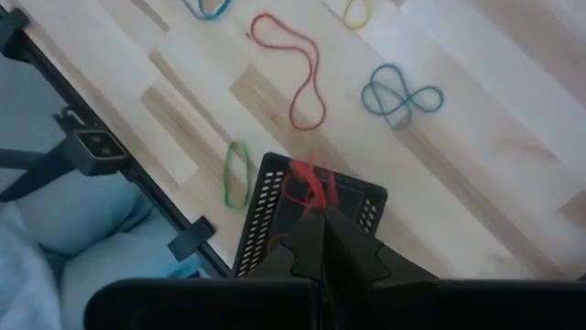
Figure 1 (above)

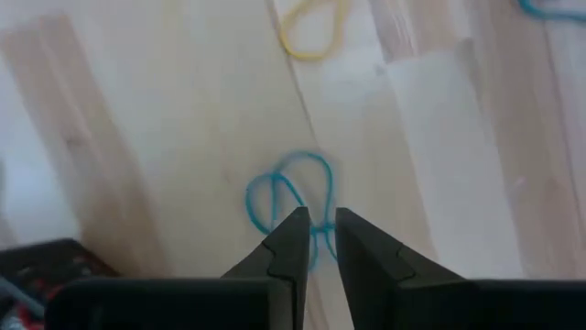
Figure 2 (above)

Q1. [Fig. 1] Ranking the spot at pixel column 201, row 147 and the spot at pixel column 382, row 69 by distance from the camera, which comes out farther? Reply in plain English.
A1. Probably the spot at pixel column 201, row 147.

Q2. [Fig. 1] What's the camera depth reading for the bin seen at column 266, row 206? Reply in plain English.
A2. It's 30.1cm away.

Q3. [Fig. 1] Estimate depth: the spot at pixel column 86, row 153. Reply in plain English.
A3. Somewhere near 30.8cm.

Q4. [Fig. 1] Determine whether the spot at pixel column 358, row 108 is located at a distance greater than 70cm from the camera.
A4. No

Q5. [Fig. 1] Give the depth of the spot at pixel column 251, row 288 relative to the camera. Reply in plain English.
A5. 3.5cm or so.

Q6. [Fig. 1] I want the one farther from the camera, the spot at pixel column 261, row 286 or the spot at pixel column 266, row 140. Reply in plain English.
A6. The spot at pixel column 266, row 140 is the more distant one.

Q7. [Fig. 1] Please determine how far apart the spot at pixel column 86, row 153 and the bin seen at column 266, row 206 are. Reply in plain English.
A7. That's roughly 19.6cm.

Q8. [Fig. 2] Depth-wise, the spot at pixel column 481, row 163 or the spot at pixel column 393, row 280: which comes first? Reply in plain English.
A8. The spot at pixel column 393, row 280, by the look of it.

